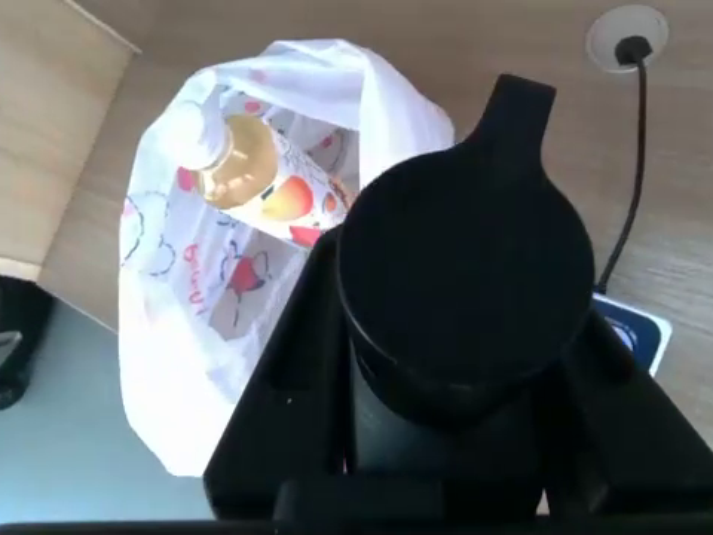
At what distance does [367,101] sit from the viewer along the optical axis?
366 mm

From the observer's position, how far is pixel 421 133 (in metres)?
0.378

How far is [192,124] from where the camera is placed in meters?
0.329

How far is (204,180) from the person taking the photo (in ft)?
1.134

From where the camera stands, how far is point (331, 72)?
0.389 m

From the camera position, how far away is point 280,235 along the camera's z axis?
0.409m

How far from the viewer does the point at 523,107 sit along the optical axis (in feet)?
0.278
